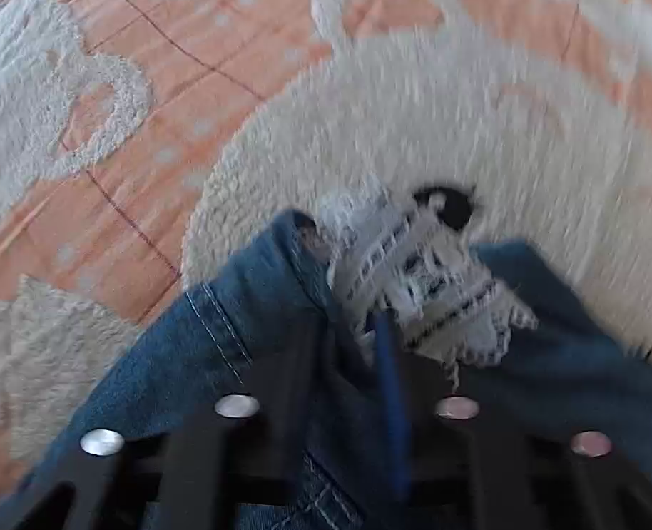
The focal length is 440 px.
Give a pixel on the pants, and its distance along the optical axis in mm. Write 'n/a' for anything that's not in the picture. (x=215, y=348), 115 mm
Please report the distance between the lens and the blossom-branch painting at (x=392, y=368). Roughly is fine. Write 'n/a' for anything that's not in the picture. n/a
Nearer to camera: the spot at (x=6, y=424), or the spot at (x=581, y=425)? the spot at (x=581, y=425)
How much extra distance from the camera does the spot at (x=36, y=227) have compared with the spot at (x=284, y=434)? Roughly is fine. 95 mm
